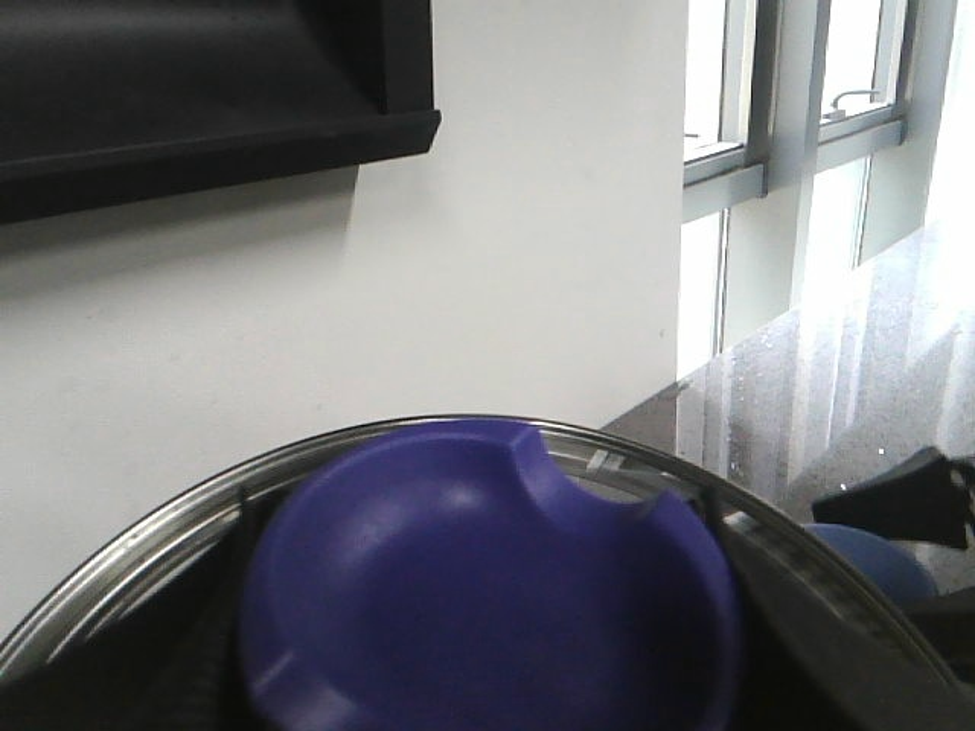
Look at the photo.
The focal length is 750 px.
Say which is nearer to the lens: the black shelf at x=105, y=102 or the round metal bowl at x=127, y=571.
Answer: the round metal bowl
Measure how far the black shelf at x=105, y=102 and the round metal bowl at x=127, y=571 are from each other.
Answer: approx. 22.9 cm
